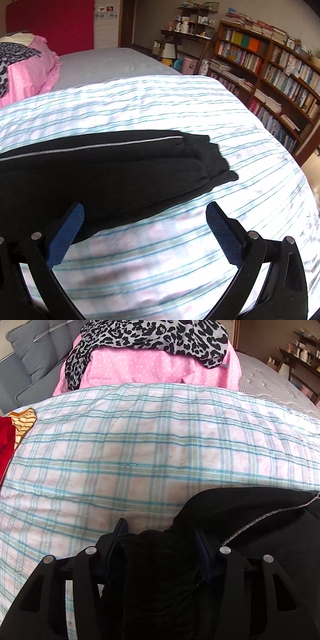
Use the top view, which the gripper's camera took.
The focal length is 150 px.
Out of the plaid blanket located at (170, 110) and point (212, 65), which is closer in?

plaid blanket located at (170, 110)

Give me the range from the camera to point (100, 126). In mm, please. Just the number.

235

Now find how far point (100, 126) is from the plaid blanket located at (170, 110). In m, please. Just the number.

0.135

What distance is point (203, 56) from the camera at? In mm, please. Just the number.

1756

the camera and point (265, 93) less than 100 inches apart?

yes

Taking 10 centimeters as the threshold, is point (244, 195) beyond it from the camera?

yes

